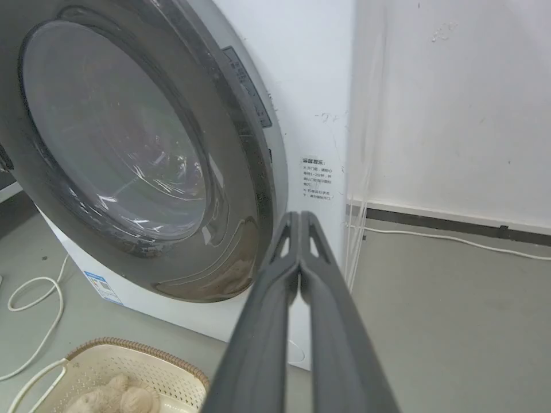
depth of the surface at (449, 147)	0.715 m
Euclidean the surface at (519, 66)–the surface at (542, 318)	0.575 m
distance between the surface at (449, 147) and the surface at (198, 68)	0.719 m
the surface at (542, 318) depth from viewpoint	0.603 m
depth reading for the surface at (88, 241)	0.496 m
